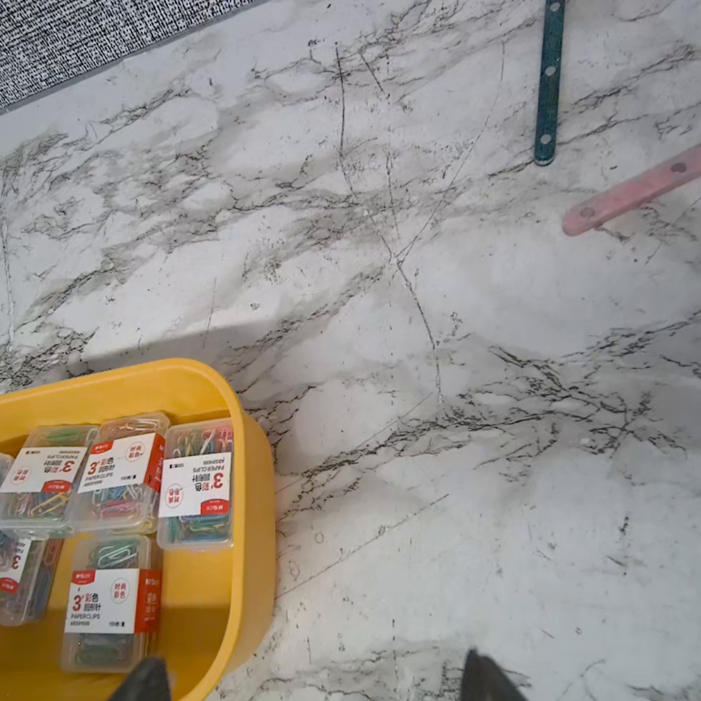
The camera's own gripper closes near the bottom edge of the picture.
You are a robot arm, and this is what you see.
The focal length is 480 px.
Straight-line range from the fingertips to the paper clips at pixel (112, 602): 8.7 inches.
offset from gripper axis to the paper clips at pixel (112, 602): Left by 4.7 inches; down by 4.9 inches.
